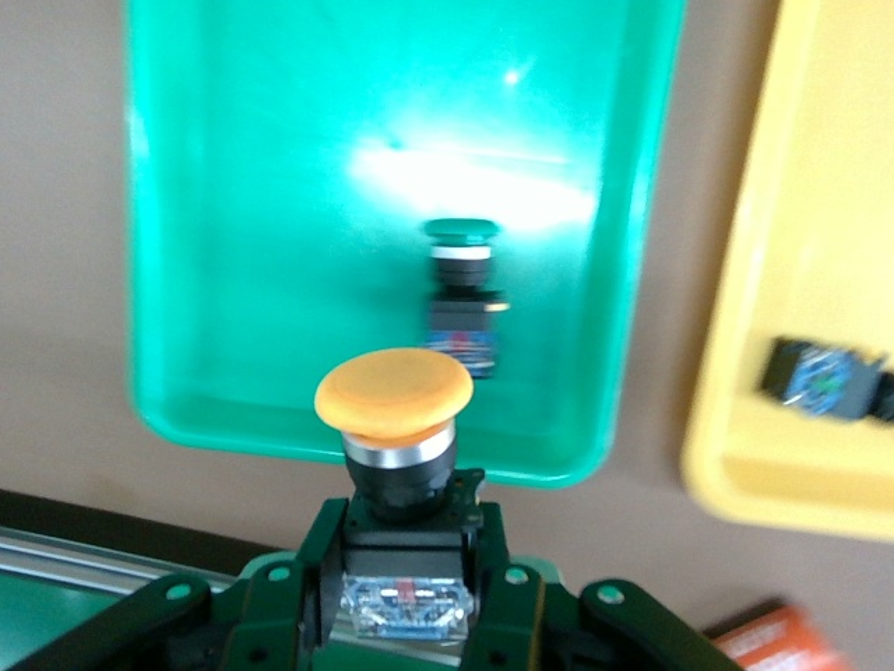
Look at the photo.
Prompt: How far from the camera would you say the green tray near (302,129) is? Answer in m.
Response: 0.276

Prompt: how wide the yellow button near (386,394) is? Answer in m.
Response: 0.039

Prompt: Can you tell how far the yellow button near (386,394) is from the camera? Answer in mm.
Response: 133

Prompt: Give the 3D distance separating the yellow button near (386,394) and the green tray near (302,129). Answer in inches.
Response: 7.8

